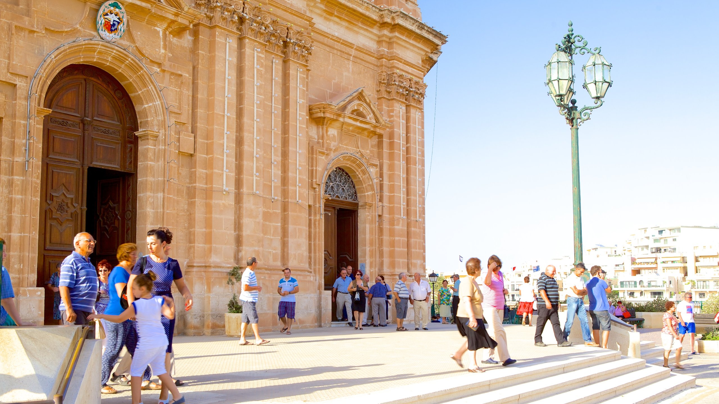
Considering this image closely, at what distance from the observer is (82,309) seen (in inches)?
279

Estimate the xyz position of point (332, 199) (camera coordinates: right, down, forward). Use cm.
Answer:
(-81, -8, 2023)

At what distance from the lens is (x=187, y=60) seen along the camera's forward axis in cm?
1570

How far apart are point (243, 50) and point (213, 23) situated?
103 centimetres

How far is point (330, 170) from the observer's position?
19.8 meters

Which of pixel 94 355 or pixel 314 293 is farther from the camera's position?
pixel 314 293

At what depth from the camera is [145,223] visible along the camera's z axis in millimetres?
14539

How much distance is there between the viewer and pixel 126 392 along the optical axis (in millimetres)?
7078

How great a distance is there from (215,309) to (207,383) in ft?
25.6

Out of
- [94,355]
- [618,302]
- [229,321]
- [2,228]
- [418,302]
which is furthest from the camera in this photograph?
[618,302]

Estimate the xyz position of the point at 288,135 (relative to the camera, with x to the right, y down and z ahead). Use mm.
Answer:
(-1927, -1812, 17938)

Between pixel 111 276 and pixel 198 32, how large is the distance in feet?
33.6

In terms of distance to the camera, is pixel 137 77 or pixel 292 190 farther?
pixel 292 190

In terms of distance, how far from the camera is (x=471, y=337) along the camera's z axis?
897 centimetres

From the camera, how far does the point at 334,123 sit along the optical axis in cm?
1962

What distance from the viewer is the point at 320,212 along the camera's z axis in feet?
62.6

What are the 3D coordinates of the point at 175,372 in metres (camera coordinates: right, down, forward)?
(-2.35, 2.18, 8.45)

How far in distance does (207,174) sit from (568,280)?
8515mm

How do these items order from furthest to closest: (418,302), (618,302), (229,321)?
(618,302)
(418,302)
(229,321)

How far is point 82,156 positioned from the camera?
13.7 m

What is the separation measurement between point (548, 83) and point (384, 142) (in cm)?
859

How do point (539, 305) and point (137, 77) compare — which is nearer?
point (539, 305)

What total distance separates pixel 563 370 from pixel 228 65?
34.9 ft
